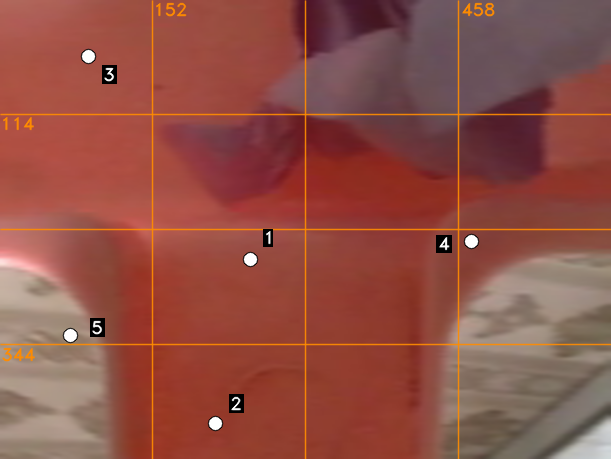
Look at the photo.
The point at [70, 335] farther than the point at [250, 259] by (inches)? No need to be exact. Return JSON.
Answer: {"value_in": 16}
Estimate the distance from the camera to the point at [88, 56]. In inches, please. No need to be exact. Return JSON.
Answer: {"value_in": 4}
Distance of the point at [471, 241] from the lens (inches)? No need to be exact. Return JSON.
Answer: {"value_in": 3}
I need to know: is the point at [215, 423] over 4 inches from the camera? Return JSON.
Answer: {"value": false}
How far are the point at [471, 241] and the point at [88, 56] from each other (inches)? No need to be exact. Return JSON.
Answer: {"value_in": 2}
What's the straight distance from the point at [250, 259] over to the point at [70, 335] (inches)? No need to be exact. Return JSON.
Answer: {"value_in": 17}
